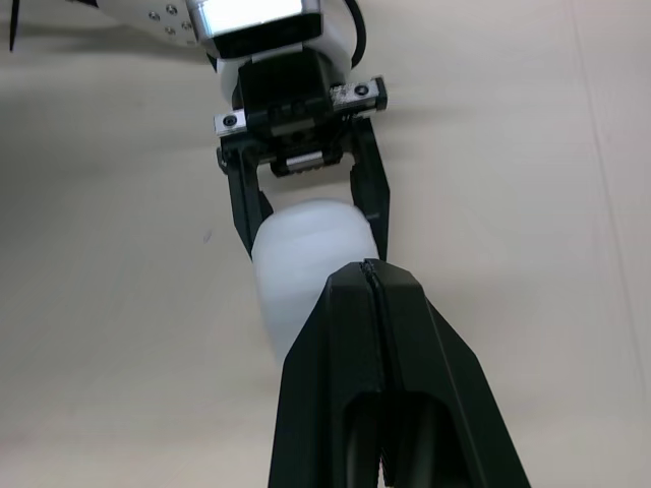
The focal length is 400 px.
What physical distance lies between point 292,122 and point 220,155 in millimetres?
44

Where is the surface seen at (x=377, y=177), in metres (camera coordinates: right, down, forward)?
(0.023, -0.032, 0.186)

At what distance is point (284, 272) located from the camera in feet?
0.400

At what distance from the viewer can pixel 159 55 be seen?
264 mm

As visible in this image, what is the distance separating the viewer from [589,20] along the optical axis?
0.273 meters

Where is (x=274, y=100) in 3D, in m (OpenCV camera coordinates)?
(-0.022, -0.060, 0.164)

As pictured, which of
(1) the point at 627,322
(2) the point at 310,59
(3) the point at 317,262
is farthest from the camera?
(1) the point at 627,322

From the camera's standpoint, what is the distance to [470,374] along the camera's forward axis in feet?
0.211

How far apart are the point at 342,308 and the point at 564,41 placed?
0.977ft

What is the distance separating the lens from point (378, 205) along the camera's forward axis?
0.182m

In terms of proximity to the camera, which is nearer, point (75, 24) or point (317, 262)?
point (317, 262)

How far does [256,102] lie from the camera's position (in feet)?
0.540

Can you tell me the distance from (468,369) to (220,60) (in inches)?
5.59

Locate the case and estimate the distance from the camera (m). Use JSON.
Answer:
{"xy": [306, 264], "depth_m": 0.121}

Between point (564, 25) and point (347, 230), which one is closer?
point (347, 230)

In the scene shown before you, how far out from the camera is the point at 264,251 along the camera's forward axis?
0.127m

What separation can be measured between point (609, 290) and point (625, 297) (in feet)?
0.034

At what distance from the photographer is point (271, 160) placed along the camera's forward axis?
201mm
